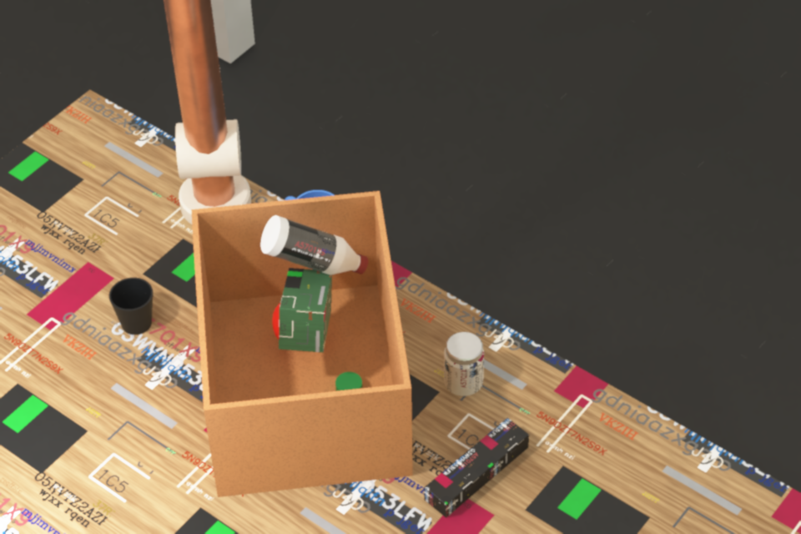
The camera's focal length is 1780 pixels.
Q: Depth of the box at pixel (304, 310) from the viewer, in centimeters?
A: about 272 cm
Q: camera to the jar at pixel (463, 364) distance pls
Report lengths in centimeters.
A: about 278 cm
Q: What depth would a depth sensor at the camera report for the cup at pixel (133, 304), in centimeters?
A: about 295 cm
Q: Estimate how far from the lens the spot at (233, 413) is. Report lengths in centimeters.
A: about 257 cm
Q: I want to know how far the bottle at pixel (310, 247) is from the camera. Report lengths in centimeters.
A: about 275 cm
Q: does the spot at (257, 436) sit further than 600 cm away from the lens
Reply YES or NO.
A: NO
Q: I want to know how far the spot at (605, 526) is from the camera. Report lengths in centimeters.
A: about 267 cm
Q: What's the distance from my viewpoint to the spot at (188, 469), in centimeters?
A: about 275 cm
